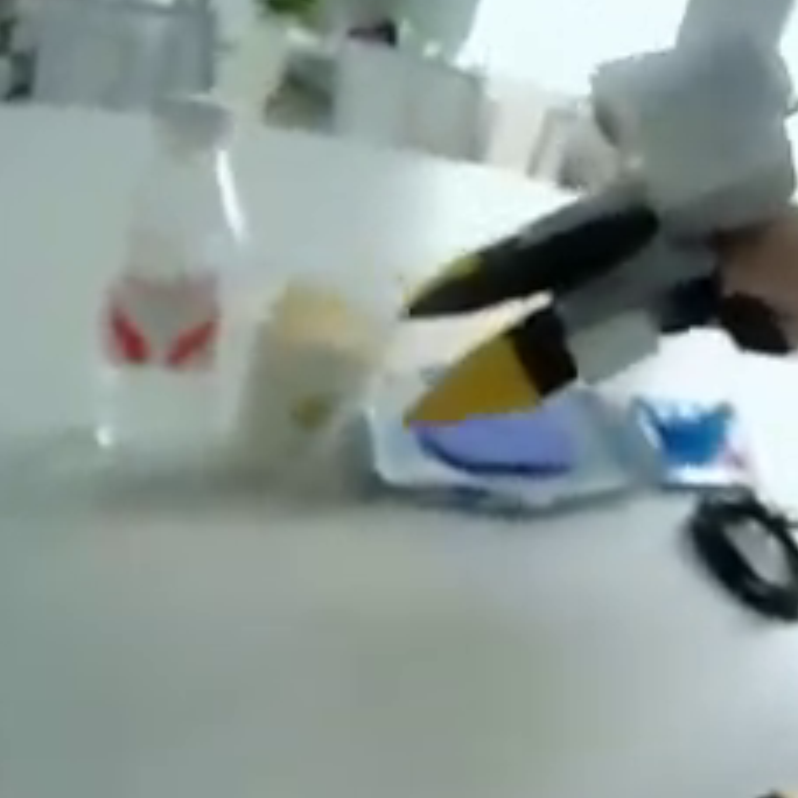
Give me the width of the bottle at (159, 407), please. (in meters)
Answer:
0.047 meters
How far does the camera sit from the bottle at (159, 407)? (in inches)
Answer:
12.9 inches
